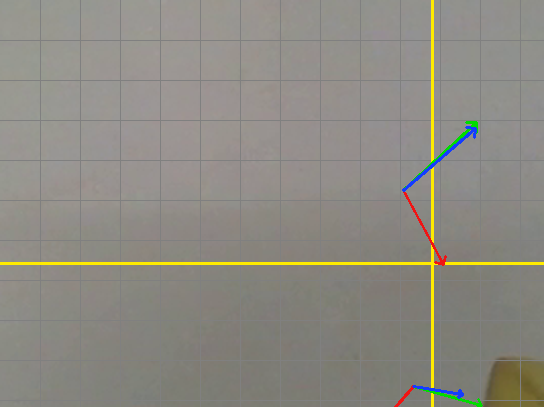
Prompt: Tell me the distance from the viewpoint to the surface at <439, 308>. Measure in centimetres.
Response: 15.6 cm

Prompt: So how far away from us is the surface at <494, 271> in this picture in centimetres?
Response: 15.9 cm

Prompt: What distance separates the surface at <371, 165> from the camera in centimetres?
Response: 17.1 cm

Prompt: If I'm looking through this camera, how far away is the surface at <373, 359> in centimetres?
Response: 15.2 cm

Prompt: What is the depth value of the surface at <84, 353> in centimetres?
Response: 15.4 cm

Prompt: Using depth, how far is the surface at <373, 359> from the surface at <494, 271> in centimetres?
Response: 2.9 cm

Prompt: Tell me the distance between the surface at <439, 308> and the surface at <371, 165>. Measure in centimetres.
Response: 3.3 cm

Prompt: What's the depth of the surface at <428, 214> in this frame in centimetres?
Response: 16.5 cm

